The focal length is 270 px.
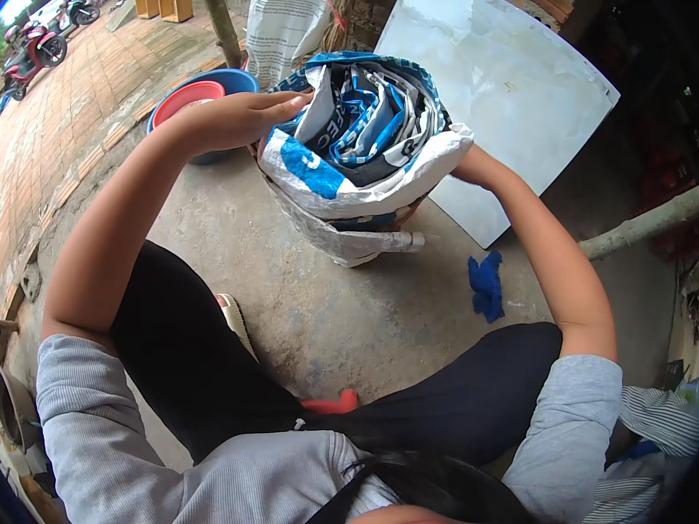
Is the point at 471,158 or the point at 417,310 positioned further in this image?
the point at 417,310

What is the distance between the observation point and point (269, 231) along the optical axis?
71.7 centimetres

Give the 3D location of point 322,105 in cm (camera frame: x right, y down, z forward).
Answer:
(-2.4, -15.2, 23.0)

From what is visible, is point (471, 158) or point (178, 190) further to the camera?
point (178, 190)

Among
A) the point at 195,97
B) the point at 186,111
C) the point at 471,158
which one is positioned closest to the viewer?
the point at 186,111

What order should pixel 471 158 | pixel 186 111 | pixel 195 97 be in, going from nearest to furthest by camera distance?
pixel 186 111
pixel 471 158
pixel 195 97

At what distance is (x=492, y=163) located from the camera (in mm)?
302

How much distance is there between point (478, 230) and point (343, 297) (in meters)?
0.433

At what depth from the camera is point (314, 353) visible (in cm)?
65.1

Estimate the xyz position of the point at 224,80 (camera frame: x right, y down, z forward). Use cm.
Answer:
(-42.5, -64.1, 70.9)

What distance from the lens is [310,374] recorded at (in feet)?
2.086

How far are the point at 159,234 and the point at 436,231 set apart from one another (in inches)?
32.85

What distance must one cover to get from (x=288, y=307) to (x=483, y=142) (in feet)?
2.159

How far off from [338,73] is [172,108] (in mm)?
754

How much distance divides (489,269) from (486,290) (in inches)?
2.51

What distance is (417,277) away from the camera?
70.4cm

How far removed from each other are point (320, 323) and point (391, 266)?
0.779 ft

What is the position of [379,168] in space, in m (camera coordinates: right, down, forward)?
(0.029, -0.086, 0.236)

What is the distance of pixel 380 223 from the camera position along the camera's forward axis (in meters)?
0.263

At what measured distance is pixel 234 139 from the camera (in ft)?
0.729

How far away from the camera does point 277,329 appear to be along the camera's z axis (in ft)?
2.163

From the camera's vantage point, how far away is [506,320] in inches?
27.11

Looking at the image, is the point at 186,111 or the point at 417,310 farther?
the point at 417,310
